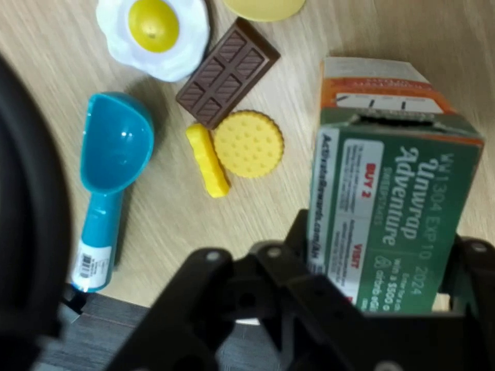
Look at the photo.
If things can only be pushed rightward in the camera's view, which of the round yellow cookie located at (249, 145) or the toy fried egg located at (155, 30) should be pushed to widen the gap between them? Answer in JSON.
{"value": "the round yellow cookie"}

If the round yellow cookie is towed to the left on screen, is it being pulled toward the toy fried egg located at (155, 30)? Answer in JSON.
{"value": "yes"}

